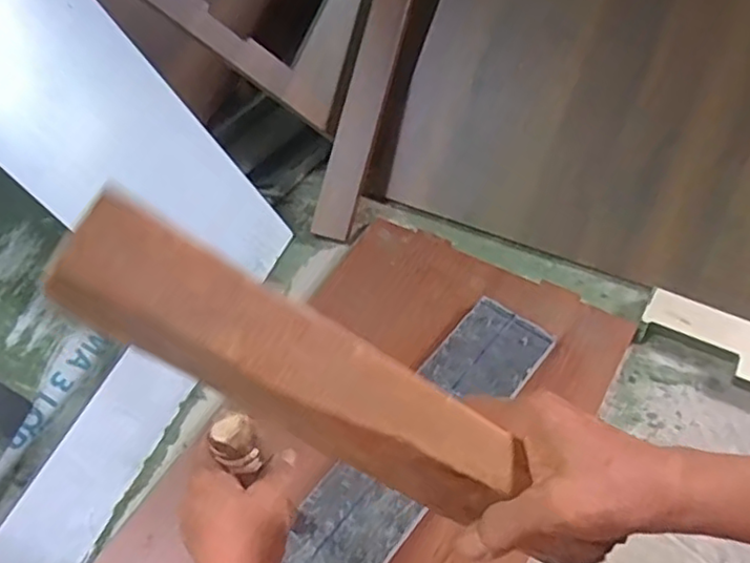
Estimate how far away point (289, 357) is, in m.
0.28
